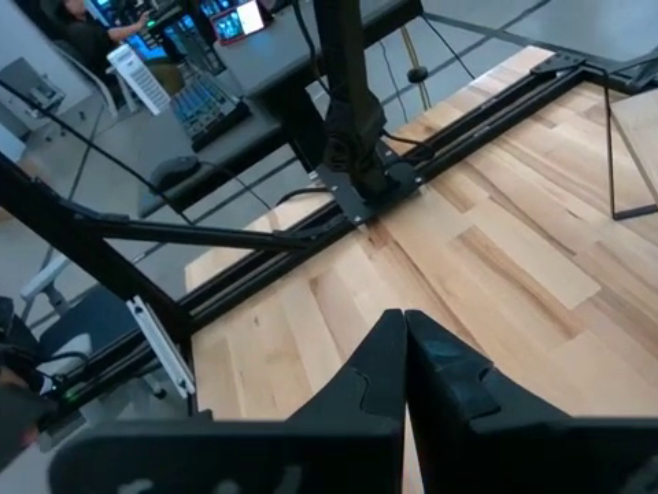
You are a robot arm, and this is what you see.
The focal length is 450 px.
Tell me which of the point at x=159, y=346 and the point at x=447, y=114 is more distant from the lens.
the point at x=447, y=114
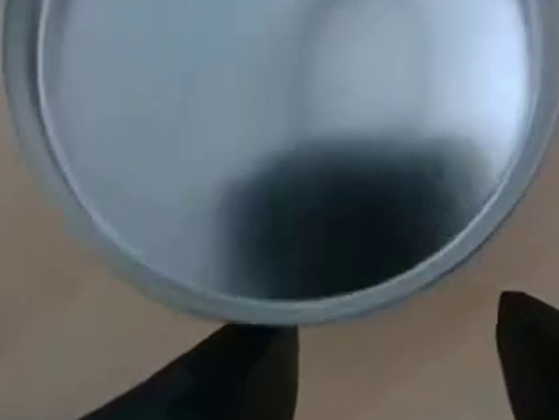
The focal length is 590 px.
Tell me which of the point at x=185, y=370 and the point at x=142, y=96 is more distant from the lens.
the point at x=142, y=96
